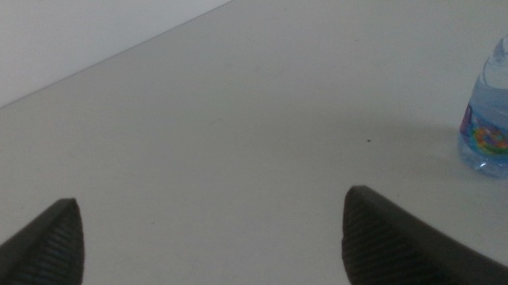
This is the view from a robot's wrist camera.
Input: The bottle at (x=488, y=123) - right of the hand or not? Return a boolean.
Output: True
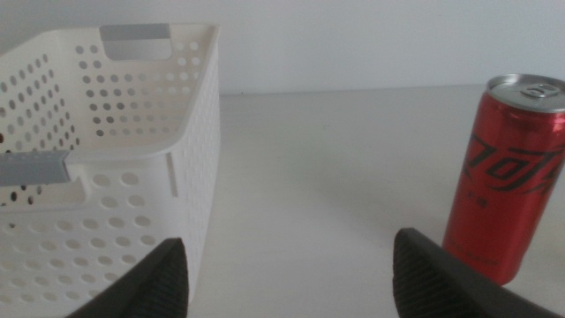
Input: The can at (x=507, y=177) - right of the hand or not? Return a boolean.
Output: True
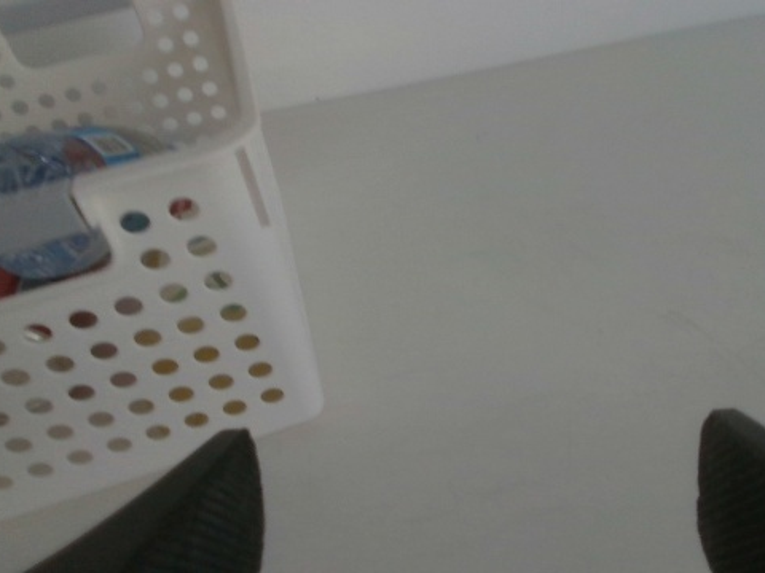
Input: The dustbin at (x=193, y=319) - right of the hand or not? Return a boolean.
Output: False
